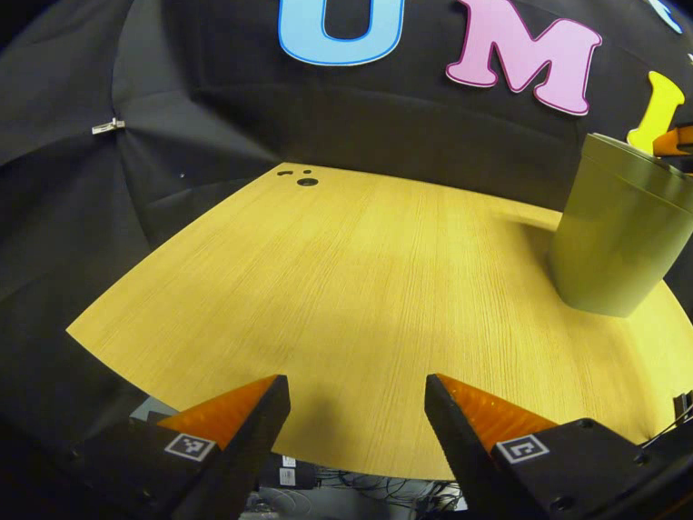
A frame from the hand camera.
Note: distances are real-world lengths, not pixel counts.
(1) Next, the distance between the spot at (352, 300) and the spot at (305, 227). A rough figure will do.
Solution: 214mm
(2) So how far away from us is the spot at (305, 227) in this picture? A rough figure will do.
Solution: 537mm
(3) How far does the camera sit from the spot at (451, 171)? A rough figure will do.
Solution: 662mm
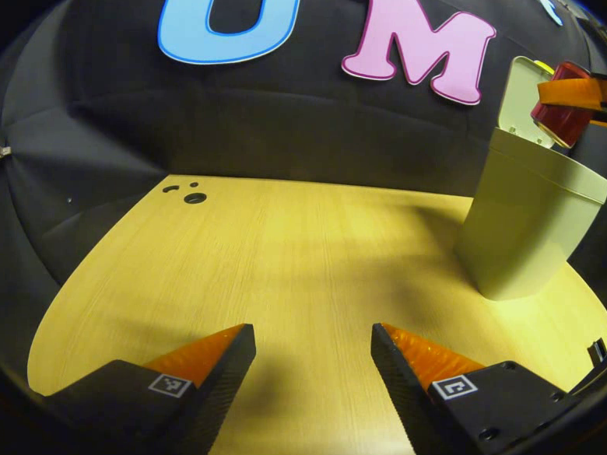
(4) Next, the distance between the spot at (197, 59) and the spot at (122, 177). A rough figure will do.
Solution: 385mm
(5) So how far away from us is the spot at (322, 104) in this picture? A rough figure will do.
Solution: 457mm
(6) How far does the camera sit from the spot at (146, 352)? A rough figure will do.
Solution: 225mm
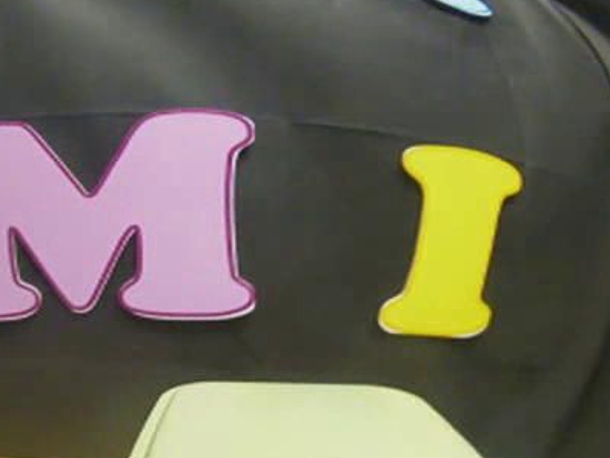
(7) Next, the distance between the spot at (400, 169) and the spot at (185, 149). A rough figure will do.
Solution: 252mm
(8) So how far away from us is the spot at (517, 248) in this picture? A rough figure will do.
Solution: 647mm
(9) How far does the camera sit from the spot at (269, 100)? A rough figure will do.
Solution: 539mm
